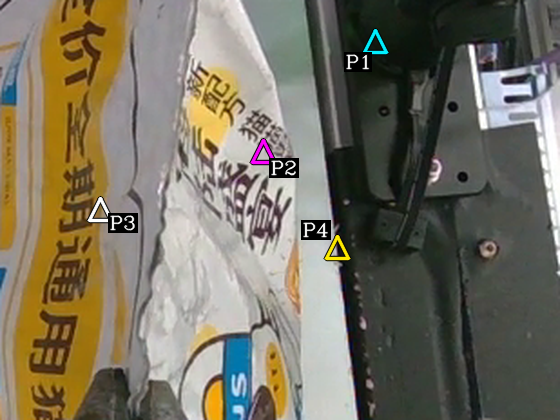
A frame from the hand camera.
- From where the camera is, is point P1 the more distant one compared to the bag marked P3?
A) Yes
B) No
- A
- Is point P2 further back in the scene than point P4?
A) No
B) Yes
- A
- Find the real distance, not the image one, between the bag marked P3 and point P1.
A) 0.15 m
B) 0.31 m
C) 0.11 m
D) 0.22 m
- B
